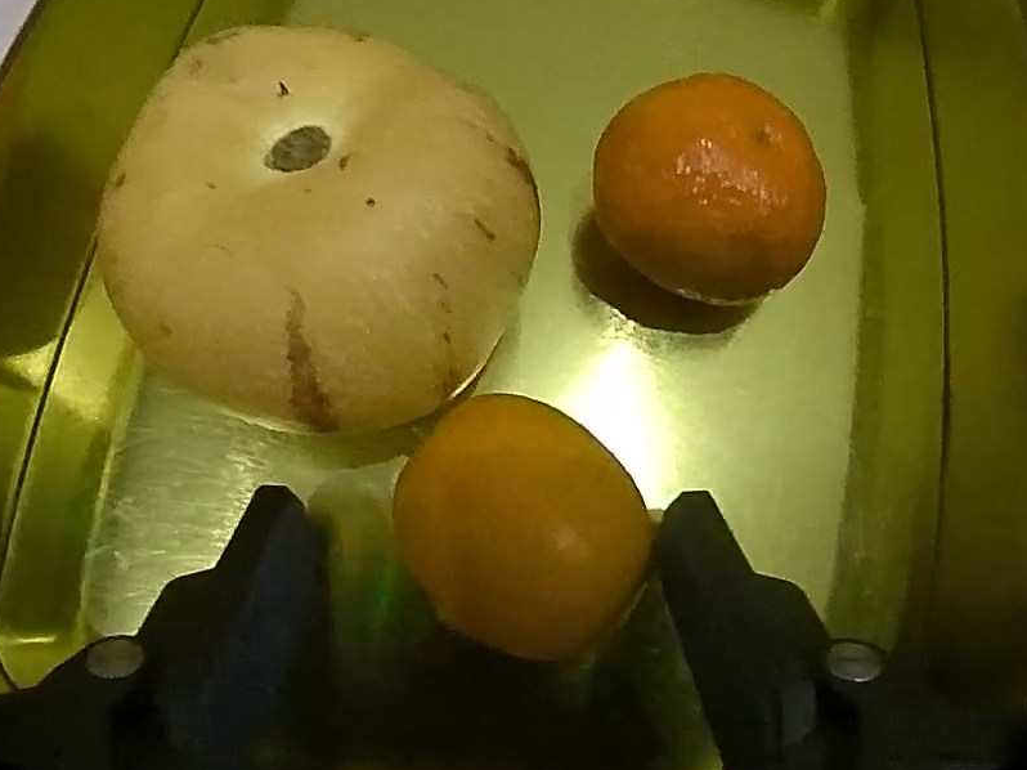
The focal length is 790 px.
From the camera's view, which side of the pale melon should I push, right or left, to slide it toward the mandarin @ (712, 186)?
Left.
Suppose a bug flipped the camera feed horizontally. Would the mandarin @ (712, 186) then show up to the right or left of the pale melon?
Left.
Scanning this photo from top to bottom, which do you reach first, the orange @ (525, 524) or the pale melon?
The pale melon.
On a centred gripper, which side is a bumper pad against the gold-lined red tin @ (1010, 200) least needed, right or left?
Left.
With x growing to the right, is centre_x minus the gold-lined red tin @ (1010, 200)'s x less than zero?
Yes.
